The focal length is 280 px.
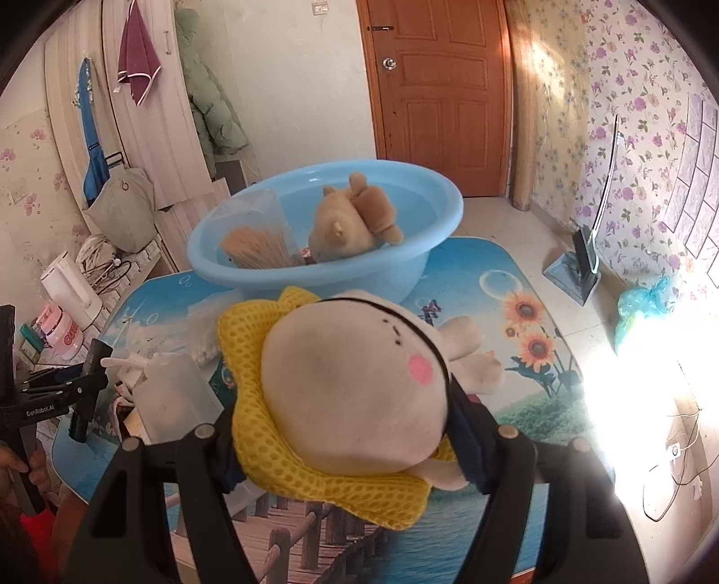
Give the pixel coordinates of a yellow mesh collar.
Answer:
(258, 426)

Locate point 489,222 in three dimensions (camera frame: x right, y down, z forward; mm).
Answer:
(767, -462, 1399)

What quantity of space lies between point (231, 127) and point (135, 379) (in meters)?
1.200

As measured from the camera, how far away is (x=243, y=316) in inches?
3.97

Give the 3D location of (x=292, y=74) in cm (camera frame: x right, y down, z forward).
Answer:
(-33.4, -120.5, 105.3)

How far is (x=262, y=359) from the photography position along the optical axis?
0.092 meters

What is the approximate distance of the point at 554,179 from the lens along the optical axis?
3.770 ft

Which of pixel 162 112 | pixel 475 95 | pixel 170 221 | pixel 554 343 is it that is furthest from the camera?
pixel 475 95

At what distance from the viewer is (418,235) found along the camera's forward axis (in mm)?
163

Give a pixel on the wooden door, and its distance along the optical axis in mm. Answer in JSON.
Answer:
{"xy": [441, 90], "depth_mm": 1151}

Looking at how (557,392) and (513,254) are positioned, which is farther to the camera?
(513,254)

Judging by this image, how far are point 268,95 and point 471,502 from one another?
1.677m

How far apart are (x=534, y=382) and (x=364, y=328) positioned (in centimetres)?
17.0

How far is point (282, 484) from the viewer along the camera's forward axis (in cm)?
6.8

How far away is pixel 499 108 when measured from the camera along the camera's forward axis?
3.931ft

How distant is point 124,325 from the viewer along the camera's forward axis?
0.975ft

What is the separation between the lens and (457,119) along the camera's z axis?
1.275m

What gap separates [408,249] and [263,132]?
154.6 centimetres

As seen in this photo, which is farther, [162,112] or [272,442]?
[162,112]

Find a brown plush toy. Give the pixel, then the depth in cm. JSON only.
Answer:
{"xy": [355, 220], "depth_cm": 14.4}

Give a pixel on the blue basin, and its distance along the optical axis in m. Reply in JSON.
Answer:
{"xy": [418, 202], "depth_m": 0.272}
